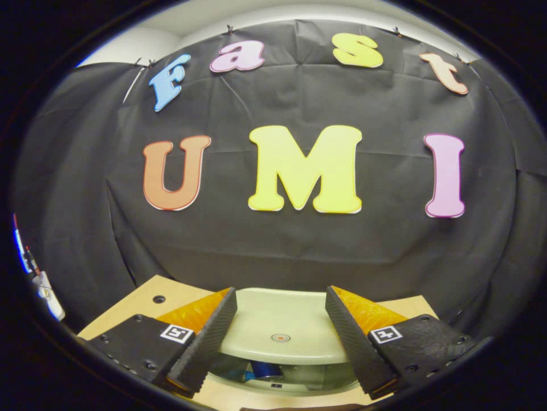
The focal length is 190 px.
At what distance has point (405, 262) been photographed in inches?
18.21

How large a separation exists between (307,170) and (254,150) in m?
0.18

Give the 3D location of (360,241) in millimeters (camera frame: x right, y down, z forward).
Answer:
(270, 124, 506)

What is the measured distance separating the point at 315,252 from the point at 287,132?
439 millimetres

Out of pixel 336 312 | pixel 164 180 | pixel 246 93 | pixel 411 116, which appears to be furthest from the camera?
pixel 164 180

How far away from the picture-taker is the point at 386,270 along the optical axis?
489mm

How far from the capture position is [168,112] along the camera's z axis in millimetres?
580

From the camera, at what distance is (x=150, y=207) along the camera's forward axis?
61.6 centimetres

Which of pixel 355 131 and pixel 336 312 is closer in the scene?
pixel 336 312

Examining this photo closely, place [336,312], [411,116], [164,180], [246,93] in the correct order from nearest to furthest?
1. [336,312]
2. [411,116]
3. [246,93]
4. [164,180]

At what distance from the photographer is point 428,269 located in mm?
435

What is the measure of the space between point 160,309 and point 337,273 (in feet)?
2.18

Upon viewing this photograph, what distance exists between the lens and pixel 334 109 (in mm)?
480

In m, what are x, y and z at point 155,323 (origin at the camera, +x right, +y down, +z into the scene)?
(-0.065, 0.070, 0.060)

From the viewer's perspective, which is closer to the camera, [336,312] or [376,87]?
[336,312]

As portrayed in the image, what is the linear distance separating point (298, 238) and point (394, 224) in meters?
0.31

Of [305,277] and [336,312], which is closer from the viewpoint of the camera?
[336,312]

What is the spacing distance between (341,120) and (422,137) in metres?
0.28

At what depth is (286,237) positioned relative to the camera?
57.6cm

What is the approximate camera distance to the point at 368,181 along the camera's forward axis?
0.48 m

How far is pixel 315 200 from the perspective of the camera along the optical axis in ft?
1.76

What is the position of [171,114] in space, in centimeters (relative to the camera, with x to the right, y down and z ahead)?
(-43.2, -43.4, 58.0)

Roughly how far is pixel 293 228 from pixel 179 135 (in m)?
0.58
